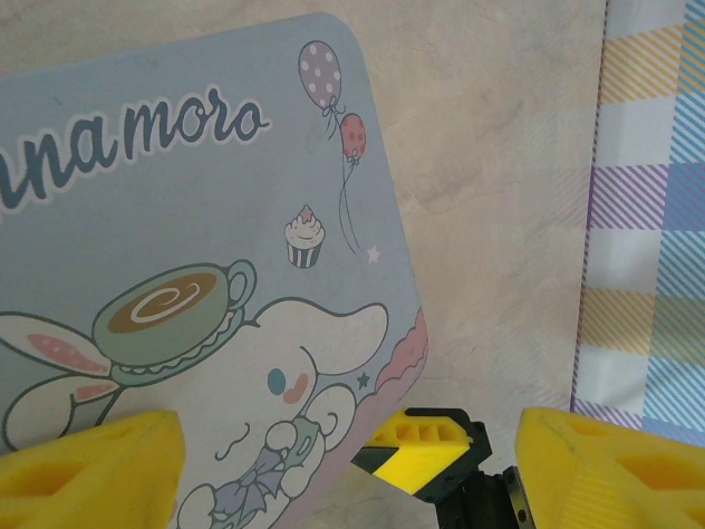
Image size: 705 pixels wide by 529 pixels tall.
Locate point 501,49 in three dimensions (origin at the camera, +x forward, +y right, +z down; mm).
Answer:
(355, 121, -174)

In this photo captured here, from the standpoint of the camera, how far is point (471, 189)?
1.111 feet

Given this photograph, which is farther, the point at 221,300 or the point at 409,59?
the point at 409,59

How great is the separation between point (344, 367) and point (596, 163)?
64.7 centimetres

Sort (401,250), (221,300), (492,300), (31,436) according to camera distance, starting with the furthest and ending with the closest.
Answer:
(492,300) → (401,250) → (221,300) → (31,436)

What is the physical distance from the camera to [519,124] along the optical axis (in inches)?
15.50

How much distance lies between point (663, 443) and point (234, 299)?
87mm

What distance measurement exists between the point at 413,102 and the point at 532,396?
371 millimetres

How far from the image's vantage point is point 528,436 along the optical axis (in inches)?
3.49

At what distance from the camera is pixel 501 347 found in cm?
41.1

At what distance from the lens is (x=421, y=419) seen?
0.801ft

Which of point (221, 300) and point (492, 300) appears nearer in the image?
point (221, 300)

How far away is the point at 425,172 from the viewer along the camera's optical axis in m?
0.290

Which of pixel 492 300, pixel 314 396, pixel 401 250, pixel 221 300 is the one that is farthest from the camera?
pixel 492 300

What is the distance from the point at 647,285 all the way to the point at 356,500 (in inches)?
21.42

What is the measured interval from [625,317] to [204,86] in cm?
69.5

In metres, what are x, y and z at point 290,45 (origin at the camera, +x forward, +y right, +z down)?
(0.112, -0.016, -0.057)

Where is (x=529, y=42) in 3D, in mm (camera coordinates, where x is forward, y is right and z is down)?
(396, 160, -200)

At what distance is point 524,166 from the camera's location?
1.351ft

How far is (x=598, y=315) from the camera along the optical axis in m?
0.654

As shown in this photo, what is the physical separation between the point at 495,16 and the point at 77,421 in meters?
0.382

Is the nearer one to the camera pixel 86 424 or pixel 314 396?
pixel 86 424

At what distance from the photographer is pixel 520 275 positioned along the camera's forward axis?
1.409 feet
